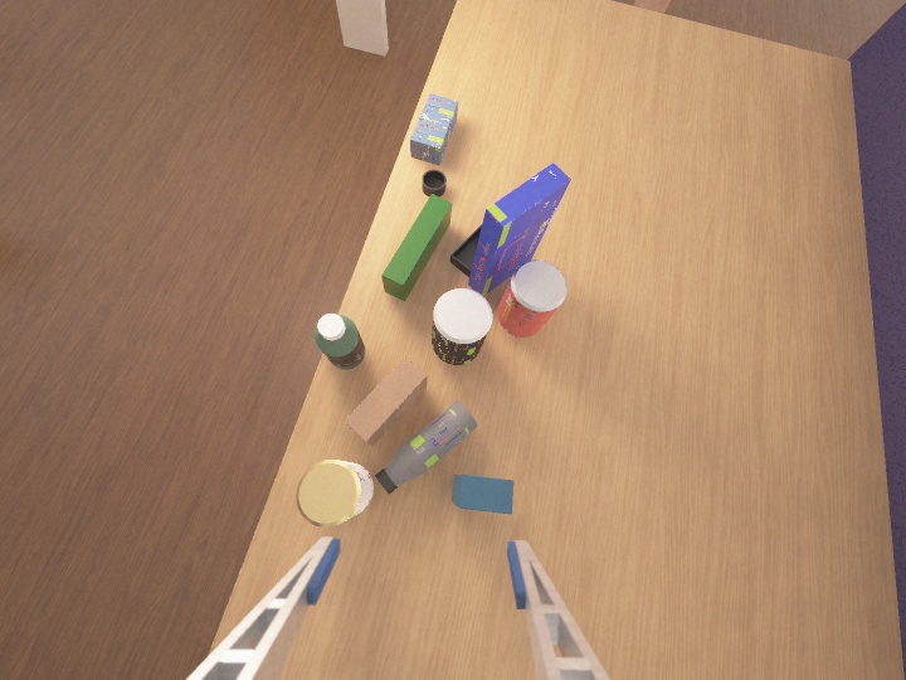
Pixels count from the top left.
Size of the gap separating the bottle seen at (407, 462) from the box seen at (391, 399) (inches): 1 inch
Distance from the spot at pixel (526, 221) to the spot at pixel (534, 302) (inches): 4 inches
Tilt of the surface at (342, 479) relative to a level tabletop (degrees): 0 deg
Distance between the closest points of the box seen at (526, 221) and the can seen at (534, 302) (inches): 1 inch
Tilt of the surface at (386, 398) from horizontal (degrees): 0 deg
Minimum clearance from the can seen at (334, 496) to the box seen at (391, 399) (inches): 1 inch
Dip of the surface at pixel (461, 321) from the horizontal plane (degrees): 0 deg
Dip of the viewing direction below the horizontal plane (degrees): 71 deg
